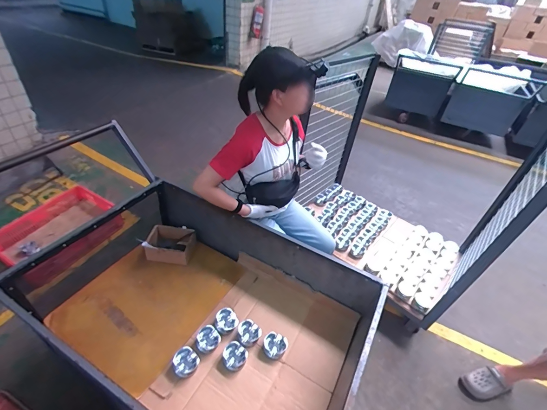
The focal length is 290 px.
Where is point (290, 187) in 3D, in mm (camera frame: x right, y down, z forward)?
(75, -75, 1266)

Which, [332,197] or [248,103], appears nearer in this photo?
[248,103]

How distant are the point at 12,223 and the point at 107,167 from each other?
2.331 ft

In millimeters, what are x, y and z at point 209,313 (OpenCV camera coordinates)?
(-254, 432, 1173)

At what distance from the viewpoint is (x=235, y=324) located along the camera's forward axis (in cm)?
113.1

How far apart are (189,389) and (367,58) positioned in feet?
5.793

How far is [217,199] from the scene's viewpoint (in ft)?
3.797

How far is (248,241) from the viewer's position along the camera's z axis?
132.0 centimetres

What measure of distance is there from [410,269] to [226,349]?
1.177 m

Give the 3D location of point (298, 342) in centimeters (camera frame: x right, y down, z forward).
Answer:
(9.8, 54.2, 115.7)

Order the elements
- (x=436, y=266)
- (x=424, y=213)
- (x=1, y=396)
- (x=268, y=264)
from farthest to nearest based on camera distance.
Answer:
(x=424, y=213) → (x=436, y=266) → (x=268, y=264) → (x=1, y=396)

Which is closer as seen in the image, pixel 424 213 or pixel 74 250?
pixel 74 250

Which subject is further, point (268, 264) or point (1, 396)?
point (268, 264)

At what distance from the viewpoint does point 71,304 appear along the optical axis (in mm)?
1138

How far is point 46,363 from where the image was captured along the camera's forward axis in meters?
1.258

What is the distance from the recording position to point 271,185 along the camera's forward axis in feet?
4.094

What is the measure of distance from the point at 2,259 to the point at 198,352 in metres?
1.330

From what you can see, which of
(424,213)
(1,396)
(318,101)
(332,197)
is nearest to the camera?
(1,396)

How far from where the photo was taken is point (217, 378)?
3.333 feet

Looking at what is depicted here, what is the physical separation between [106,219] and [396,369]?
1.552 m

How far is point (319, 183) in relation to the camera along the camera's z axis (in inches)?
83.29

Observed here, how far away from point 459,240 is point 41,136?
3214 millimetres

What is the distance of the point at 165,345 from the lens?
1072 millimetres
